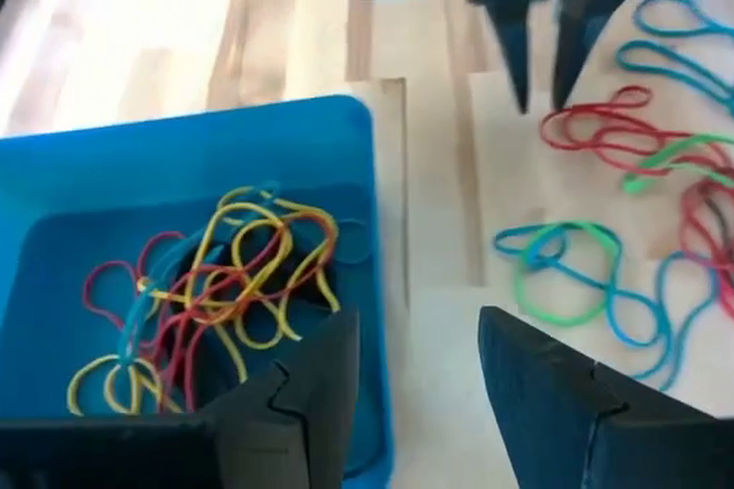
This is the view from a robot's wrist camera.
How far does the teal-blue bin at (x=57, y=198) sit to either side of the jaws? Probably 213 millimeters left.
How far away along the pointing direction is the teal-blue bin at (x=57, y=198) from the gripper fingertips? That'd be 170 millimeters.
